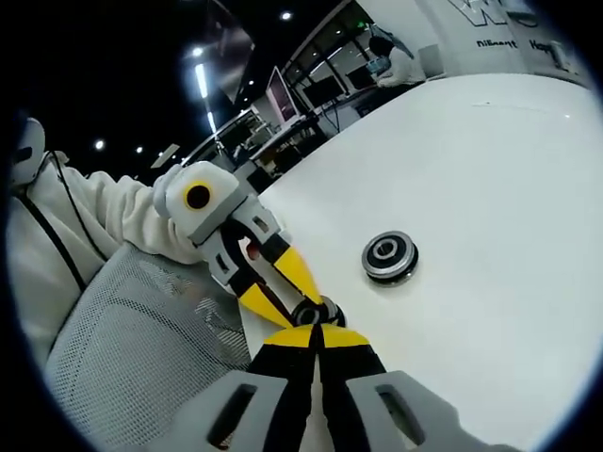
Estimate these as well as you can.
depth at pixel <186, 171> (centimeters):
15
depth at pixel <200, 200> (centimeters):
16
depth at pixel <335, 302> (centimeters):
15
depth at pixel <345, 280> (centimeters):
17
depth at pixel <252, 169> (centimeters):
368
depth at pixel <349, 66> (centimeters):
273
